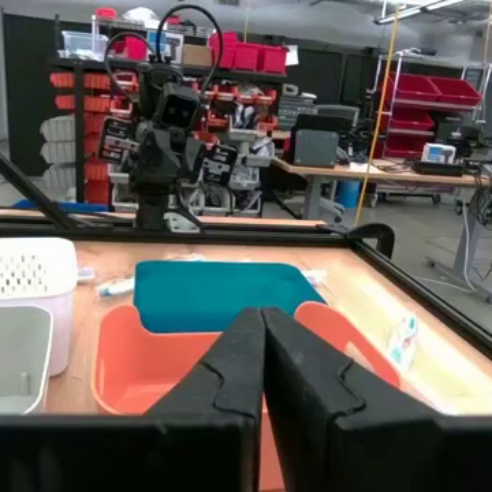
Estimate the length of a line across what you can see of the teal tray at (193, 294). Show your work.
True size ≈ 20.0 cm
Opposite edges: (134, 297), (320, 297)
Size in pixels = 320 - 134 = 186 px
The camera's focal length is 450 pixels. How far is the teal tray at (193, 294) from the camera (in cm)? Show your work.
Depth = focal length × true size / size in pixels = 450 × 20.0 / 186 = 48.4 cm
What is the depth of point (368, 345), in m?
0.339
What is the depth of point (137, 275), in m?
0.487
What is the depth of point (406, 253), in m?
3.634
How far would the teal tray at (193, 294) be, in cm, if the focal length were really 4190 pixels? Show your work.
Depth = focal length × true size / size in pixels = 4190 × 20.0 / 186 = 450.5 cm
